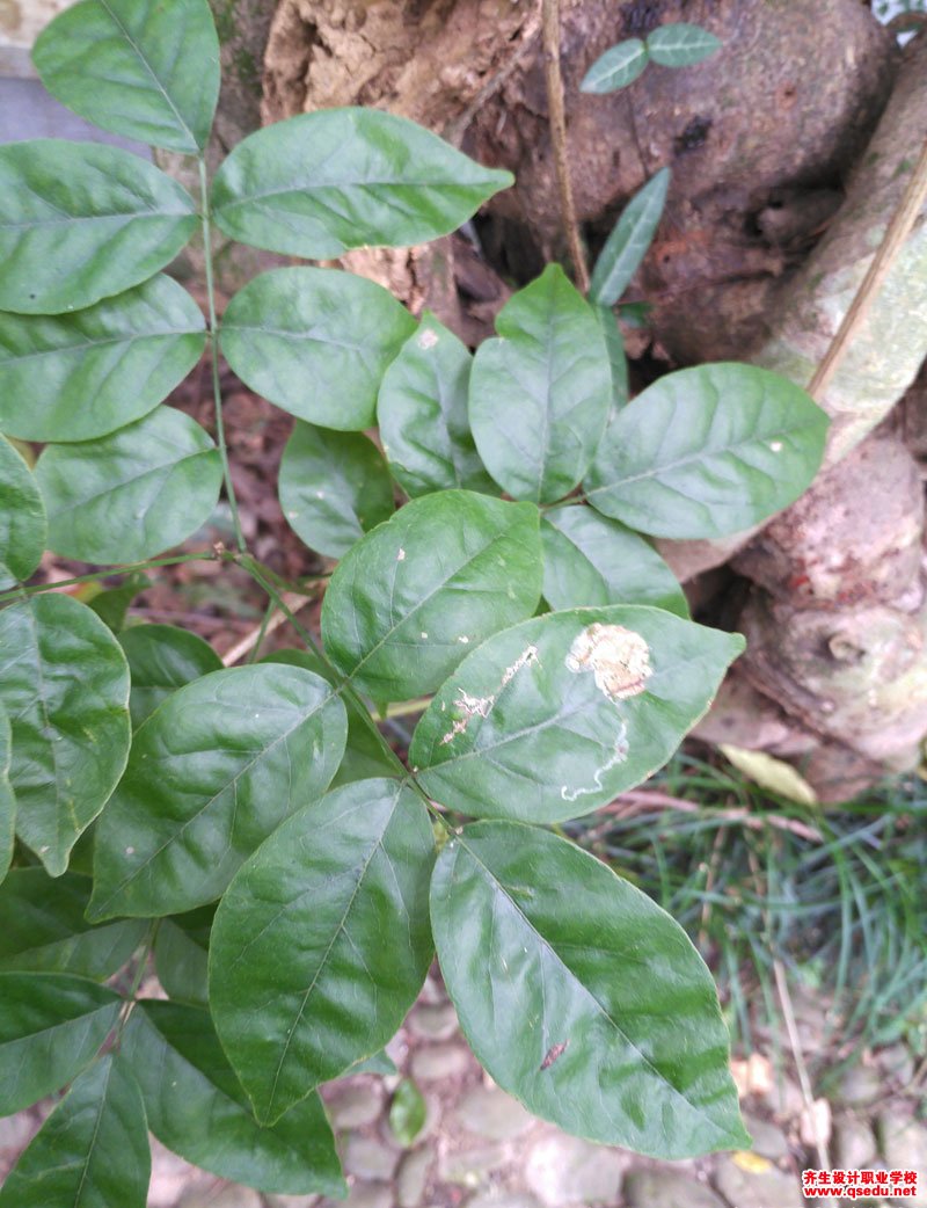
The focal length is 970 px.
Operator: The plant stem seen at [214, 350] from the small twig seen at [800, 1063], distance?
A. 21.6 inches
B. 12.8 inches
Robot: A
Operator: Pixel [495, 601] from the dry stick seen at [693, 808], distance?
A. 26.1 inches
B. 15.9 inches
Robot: B
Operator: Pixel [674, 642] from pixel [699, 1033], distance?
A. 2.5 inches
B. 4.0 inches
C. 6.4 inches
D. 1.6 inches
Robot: B
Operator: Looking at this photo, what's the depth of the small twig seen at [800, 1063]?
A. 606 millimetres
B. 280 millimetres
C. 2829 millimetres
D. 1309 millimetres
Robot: A
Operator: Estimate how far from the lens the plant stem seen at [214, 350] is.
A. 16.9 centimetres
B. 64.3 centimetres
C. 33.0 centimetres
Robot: C
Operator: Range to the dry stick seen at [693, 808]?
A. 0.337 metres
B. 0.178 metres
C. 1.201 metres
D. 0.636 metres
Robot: D
